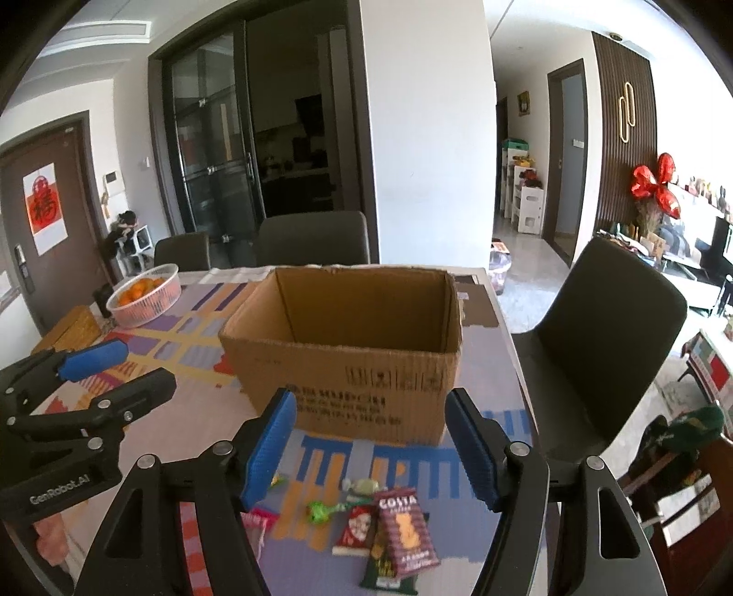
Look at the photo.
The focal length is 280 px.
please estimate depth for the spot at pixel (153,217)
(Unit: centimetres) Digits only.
161.4
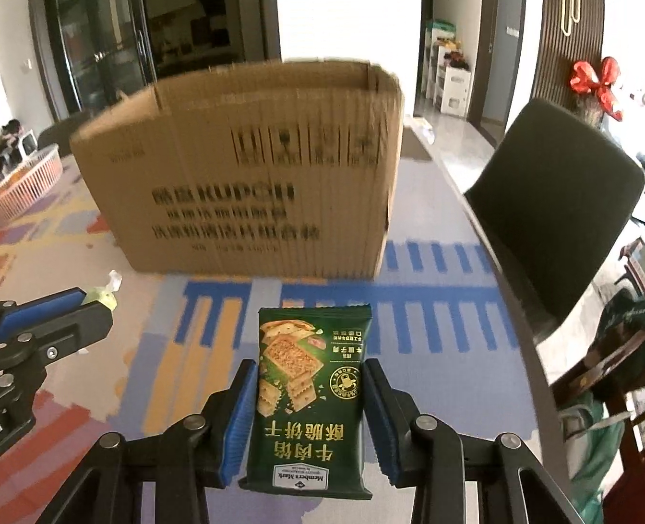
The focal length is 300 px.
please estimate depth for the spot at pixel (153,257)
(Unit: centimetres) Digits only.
23.4
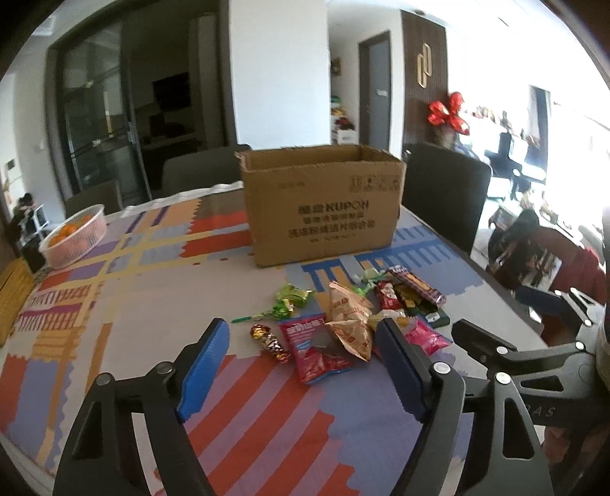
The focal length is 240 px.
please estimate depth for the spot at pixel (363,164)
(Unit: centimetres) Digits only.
28.5
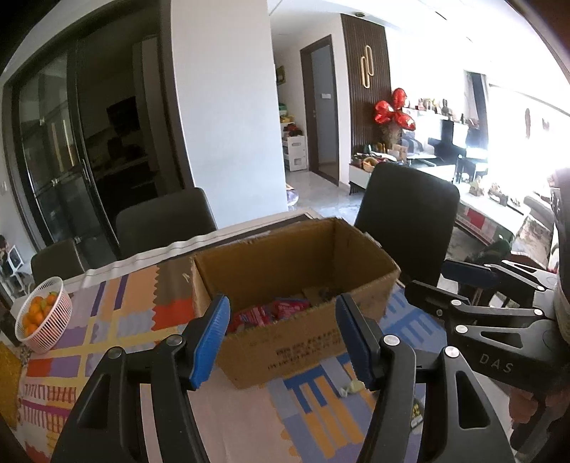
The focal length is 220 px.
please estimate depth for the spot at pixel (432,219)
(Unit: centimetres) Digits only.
59.4
